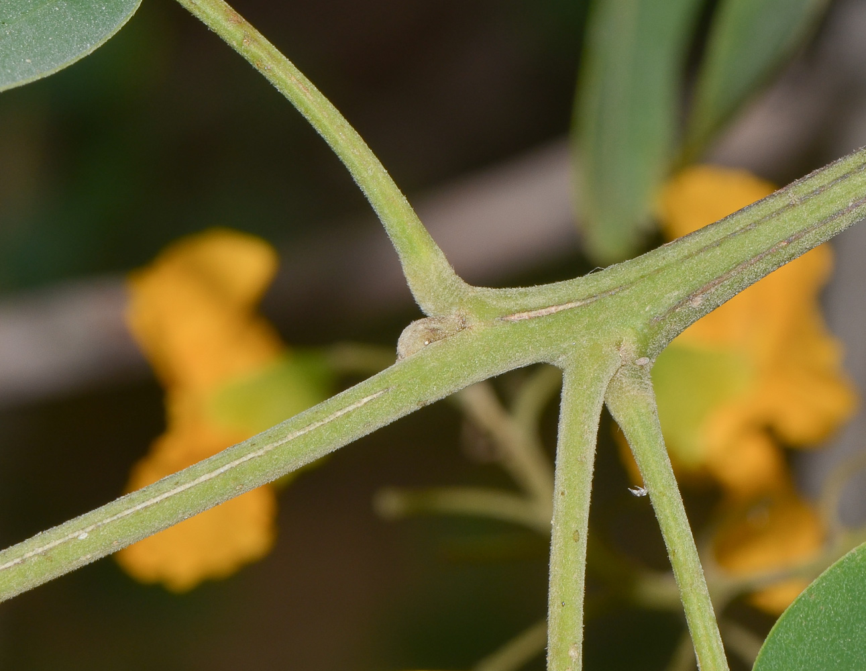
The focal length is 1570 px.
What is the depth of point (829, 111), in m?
0.101
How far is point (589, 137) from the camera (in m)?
0.082
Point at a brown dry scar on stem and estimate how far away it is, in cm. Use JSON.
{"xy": [547, 310], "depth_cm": 5.7}
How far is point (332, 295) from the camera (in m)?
0.111
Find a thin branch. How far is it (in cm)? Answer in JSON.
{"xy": [461, 504], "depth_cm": 7.9}
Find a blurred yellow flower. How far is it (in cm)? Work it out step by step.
Position in the image: (750, 387)
Edges: (726, 169), (774, 608)
Size in the image = √((774 − 726)² + (608 − 169)²) = 442 px
Actual size ≈ 2.4 cm
Depth = focal length × actual size / size in the image = 1570 × 2.4 / 442 = 8.5 cm
